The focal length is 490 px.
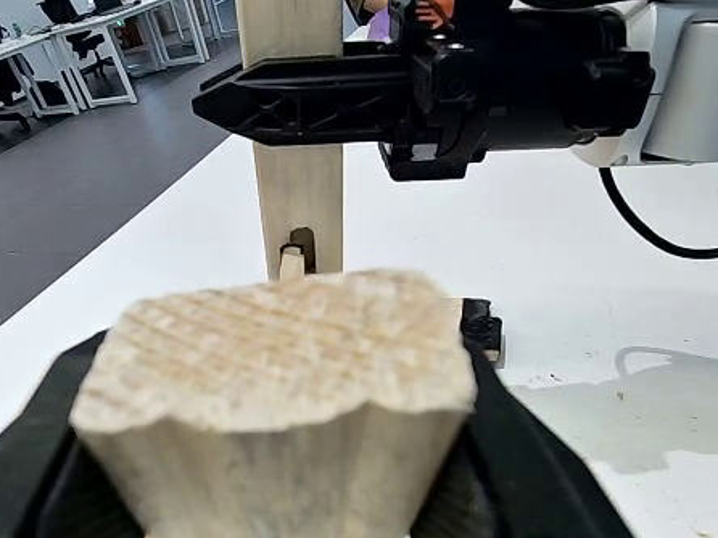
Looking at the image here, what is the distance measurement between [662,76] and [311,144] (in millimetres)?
136

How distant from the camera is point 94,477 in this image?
5.6cm

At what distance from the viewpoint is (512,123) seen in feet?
0.65

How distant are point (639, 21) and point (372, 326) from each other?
19.2cm

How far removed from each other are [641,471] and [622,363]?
0.265 ft

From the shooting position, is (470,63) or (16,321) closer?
(470,63)

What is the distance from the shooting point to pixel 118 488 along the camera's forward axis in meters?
0.06

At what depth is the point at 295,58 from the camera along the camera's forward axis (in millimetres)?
179

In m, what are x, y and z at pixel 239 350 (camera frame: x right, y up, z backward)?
(-0.016, -0.011, -0.062)

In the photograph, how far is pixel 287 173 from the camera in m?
0.21

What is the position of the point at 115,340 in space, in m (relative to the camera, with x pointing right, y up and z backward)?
(-0.033, -0.010, -0.063)

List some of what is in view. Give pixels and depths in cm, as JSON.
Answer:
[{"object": "leg", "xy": [280, 426], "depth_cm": 5.4}]

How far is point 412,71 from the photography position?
0.18 m

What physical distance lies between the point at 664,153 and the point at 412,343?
20.0cm

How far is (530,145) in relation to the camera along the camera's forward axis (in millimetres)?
205

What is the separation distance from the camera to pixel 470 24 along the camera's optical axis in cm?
17.9

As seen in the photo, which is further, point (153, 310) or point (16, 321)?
point (16, 321)

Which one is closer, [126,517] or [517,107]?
[126,517]
